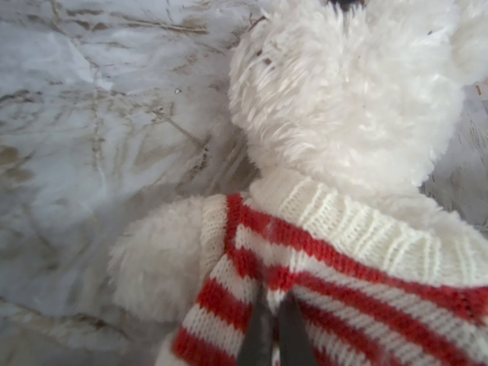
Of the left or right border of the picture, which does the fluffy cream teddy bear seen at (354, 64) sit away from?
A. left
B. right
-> A
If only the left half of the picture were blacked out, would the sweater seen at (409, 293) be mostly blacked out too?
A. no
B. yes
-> A
